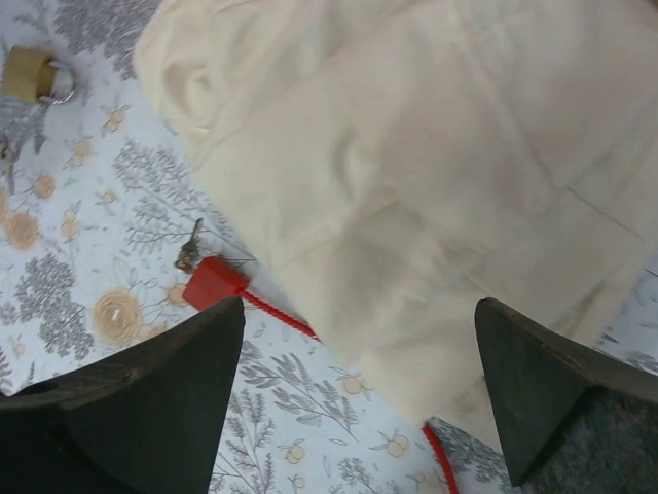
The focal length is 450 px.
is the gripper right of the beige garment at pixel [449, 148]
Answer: no
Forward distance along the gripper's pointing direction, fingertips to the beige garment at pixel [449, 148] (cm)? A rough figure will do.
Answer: 9 cm
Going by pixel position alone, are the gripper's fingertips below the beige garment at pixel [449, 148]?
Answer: yes
